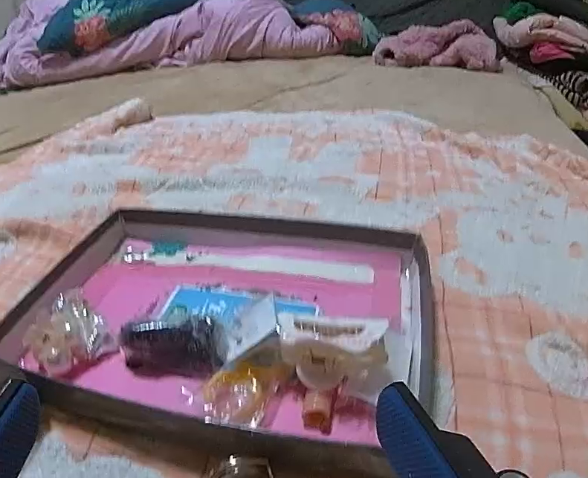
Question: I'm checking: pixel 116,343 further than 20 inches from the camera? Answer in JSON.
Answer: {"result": false}

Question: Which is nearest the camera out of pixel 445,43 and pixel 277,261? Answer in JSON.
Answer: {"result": "pixel 277,261"}

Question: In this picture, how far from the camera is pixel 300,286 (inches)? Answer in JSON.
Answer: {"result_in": 15.3}

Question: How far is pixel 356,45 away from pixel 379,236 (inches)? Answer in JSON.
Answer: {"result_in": 49.7}

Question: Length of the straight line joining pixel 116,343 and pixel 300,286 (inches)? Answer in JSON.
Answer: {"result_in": 6.3}

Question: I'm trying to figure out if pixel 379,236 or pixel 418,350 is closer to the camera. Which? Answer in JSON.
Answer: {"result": "pixel 418,350"}

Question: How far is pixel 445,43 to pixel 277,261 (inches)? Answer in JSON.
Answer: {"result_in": 52.0}

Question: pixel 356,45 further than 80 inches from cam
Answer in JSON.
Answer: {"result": false}

